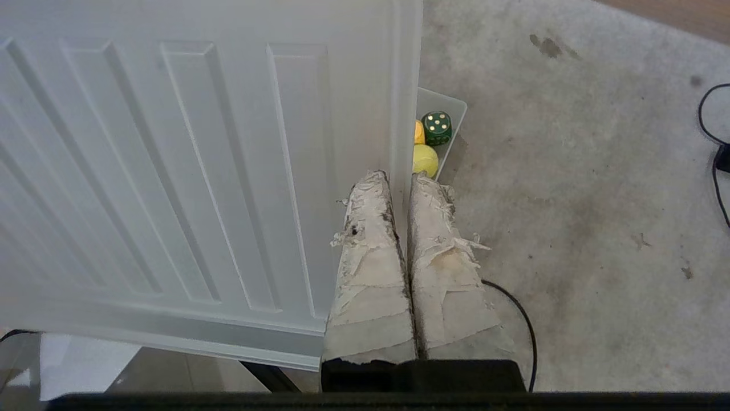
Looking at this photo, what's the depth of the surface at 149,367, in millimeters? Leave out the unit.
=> 395
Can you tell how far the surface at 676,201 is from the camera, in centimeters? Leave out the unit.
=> 63.6
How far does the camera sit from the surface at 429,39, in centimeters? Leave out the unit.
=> 77.1
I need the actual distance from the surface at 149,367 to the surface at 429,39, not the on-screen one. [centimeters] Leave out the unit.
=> 74.6
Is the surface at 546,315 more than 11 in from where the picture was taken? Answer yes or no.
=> Yes.
